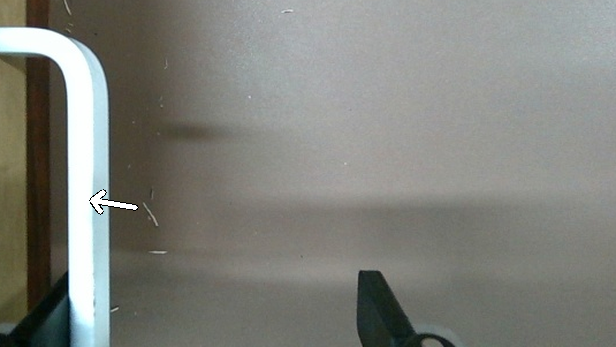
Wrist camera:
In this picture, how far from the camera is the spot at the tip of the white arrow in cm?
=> 12.4 centimeters
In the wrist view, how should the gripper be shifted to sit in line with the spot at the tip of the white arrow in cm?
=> 3.5 centimeters to the left, 4.1 centimeters up
